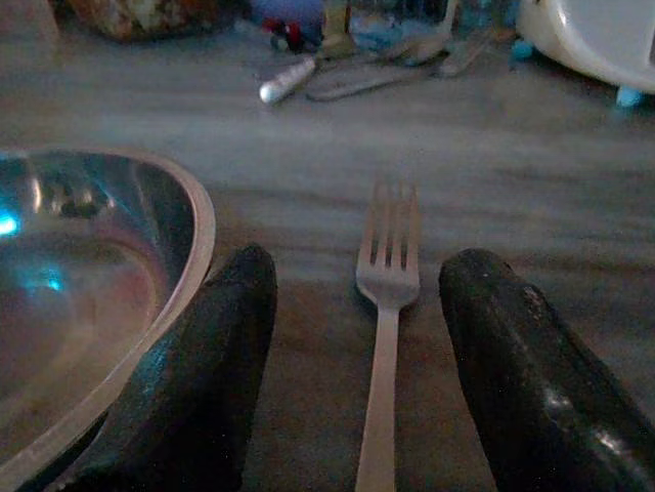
Which is closer to where the photo was taken from, point column 191, row 308 or point column 297, row 271?
(a) point column 297, row 271
(b) point column 191, row 308
Answer:
b
Is point column 298, row 473 in excess of 220 millimeters from the lens?
(a) Yes
(b) No
Answer:
b
How much more depth does point column 111, row 258 have than point column 317, row 428?
(a) 22 millimeters
(b) 11 millimeters
(c) 43 millimeters
Answer:
c
